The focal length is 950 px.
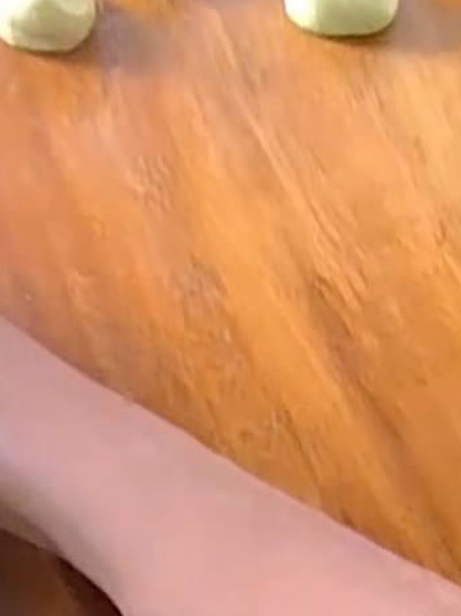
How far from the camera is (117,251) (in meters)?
0.347

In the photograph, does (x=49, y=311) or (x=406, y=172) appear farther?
(x=406, y=172)

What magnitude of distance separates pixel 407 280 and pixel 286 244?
0.150 feet

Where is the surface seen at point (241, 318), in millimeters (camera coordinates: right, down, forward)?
(4, 4, 335)

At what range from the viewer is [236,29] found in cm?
41.6

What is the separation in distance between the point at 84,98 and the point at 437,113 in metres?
0.141

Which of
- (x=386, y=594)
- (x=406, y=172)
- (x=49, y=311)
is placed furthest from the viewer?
(x=406, y=172)

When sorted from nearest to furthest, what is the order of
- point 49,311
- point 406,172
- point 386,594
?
point 386,594, point 49,311, point 406,172

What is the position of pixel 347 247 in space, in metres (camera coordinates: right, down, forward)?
(0.043, -0.022, 0.351)

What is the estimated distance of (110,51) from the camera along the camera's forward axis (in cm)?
41.0

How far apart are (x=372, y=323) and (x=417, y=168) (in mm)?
81

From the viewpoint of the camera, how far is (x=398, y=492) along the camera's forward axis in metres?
0.298

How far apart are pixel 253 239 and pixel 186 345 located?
2.03 inches

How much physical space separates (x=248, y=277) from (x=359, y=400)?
0.063m

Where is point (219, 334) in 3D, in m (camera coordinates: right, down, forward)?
(-0.004, 0.009, 0.331)

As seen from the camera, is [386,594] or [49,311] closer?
[386,594]

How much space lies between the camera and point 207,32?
419mm

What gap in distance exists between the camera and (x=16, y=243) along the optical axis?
13.81 inches

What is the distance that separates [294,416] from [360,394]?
0.023 metres

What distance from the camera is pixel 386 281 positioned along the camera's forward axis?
0.342m

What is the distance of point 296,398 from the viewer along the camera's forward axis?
315 mm

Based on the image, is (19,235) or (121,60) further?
(121,60)

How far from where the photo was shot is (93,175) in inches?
14.52
